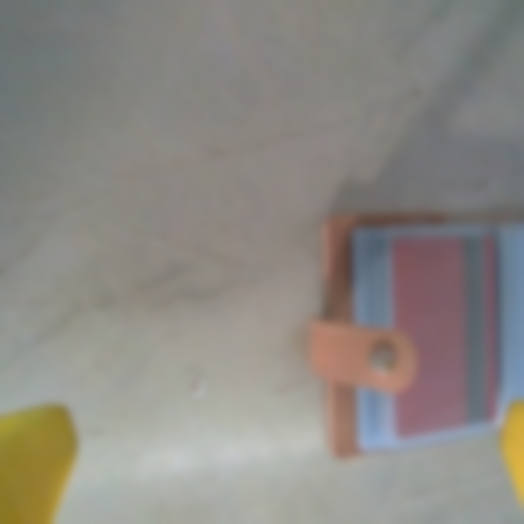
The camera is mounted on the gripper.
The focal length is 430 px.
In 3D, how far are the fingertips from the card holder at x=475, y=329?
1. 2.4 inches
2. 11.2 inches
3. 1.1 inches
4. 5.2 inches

4.

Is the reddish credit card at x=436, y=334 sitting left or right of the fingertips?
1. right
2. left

1.

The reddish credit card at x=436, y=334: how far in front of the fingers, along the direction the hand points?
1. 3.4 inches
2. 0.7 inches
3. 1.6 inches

1.

